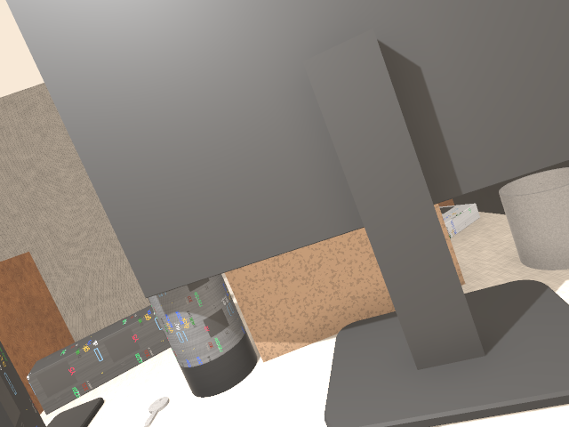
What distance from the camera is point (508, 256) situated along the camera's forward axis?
18.85 inches

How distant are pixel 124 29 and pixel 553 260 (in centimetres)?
48.4

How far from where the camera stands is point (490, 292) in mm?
397

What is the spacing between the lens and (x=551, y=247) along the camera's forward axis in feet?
1.321

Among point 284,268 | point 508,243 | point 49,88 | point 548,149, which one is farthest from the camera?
point 508,243

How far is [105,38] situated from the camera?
1.131 feet

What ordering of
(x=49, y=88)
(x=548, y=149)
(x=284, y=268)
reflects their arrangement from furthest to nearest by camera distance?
(x=284, y=268) → (x=49, y=88) → (x=548, y=149)

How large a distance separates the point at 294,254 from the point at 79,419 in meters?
0.349

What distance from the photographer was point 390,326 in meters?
0.407

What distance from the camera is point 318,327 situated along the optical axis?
0.456 metres

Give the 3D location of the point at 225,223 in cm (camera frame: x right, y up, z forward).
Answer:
(-5.6, -1.0, 36.1)

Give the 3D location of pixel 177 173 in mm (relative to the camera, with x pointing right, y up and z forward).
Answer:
(-101, 37, 360)

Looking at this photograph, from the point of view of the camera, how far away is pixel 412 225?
298mm

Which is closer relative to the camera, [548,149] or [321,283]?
[548,149]

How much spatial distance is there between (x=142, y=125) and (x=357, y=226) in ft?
0.719

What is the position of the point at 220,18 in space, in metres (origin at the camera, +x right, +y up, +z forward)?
(-0.054, 0.164, 0.319)

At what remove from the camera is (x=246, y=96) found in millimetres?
329

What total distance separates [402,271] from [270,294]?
186mm

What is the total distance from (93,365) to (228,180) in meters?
0.426

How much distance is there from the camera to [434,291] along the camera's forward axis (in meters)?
0.306

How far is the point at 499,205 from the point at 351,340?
2.063 feet

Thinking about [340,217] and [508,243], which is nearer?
[340,217]
